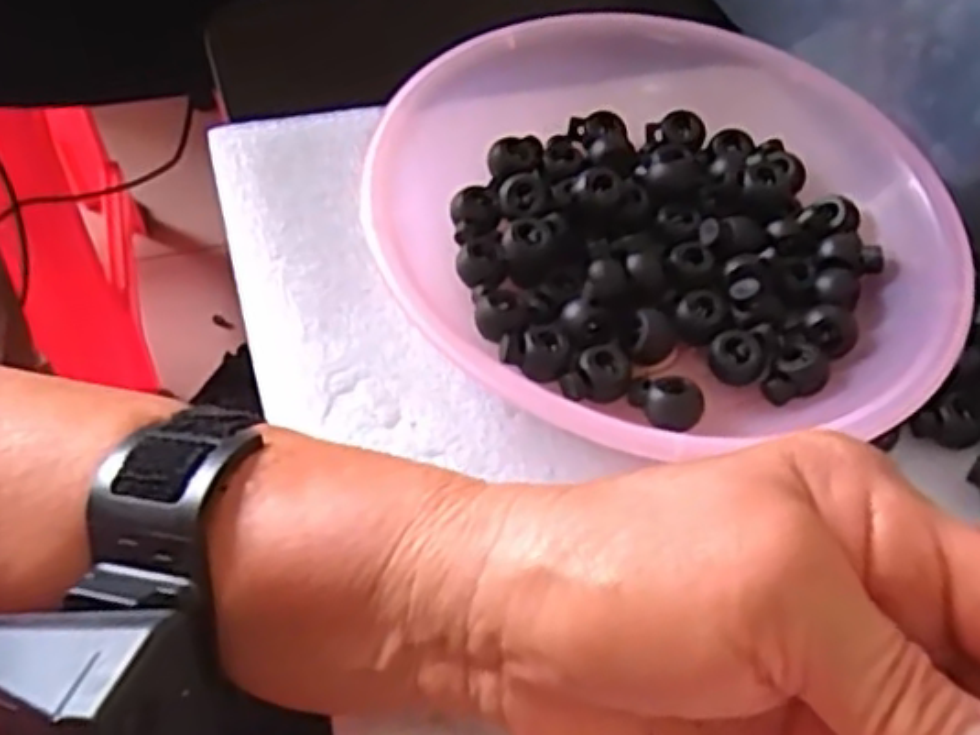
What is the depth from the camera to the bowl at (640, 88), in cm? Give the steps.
Edge pixels: (367, 240), (969, 240)
Actual span across the view ≈ 20.9 cm
Span in the image = 969 - 367 = 602 px
Focal length ≈ 1050 px
Depth = focal length · actual span / span in the image = 1050 · 20.9 / 602 = 36.5 cm
